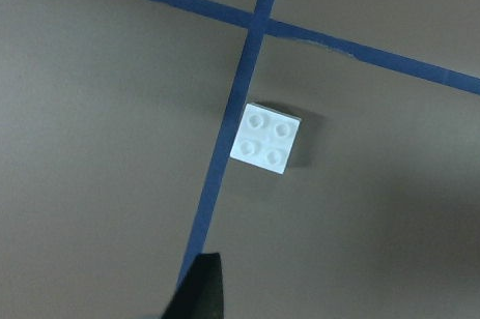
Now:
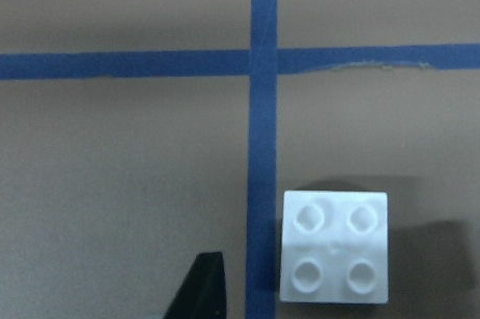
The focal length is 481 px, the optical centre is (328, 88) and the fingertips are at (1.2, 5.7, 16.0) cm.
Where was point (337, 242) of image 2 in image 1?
[266, 138]
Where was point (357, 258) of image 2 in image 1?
[273, 149]
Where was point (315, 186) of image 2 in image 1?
[266, 104]
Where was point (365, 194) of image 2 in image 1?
[288, 117]
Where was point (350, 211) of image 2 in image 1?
[277, 124]
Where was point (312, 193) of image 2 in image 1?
[261, 108]
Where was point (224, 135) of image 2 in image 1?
[225, 58]
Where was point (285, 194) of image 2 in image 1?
[247, 104]
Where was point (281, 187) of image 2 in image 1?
[248, 99]
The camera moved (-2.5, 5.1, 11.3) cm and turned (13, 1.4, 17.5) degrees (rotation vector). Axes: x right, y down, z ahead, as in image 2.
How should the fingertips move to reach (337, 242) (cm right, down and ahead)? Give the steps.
In image 1: (266, 138)
Lens distortion: small
Without the rotation = (266, 138) rotated by (-13, -1.4, -17.5) degrees = (287, 271)
Shift in x = 287 - 337 = -50 px
Pixels from centre = 287 - 328 = -41 px
Depth = (focal length × move right - pixels from centre × move ahead) / shift = (481 × (-2.5) - (-41) × 11.3) / (-50) = (-1202.5 - (-463.3)) / (-50) = -739.2 / (-50) = 14.8 cm
Right of the camera = (x - centre x) × depth / focal length = (337 - 328) × 14.8 / 481 = 0.3 cm
Down from the camera = (y - centre y) × depth / focal length = (242 - 88) × 14.8 / 481 = 4.7 cm
From the fingertips = (right, down, depth) - fingertips = (0.3, 4.7, 14.8) - (1.2, 5.7, 16.0) = (-0.9, -1.0, -1.2) cm
Would the fingertips close on that exact spot? maybe
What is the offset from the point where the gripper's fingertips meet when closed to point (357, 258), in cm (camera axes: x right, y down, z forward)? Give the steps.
In image 1: (273, 149)
Lens distortion: small
Without the rotation = (273, 149) rotated by (-13, -1.4, -17.5) degrees = (297, 281)
Shift in x = 297 - 357 = -60 px
Pixels from centre = 297 - 328 = -31 px
Depth = (focal length × move right - pixels from centre × move ahead) / shift = (481 × (-2.5) - (-31) × 11.3) / (-60) = (-1202.5 - (-350.3)) / (-60) = -852.2 / (-60) = 14.2 cm
Right of the camera = (x - centre x) × depth / focal length = (357 - 328) × 14.2 / 481 = 0.9 cm
Down from the camera = (y - centre y) × depth / focal length = (258 - 88) × 14.2 / 481 = 5.0 cm
From the fingertips = (right, down, depth) - fingertips = (0.9, 5.0, 14.2) - (1.2, 5.7, 16.0) = (-0.3, -0.7, -1.8) cm
Would the fingertips close on that exact spot? yes
